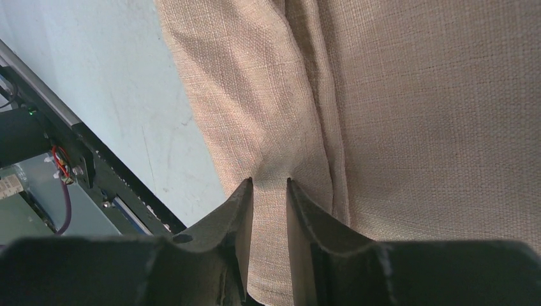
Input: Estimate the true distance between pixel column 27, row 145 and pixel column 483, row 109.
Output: 44.2 cm
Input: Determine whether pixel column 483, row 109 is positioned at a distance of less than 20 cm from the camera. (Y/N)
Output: Y
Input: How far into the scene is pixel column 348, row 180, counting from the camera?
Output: 12.7 cm
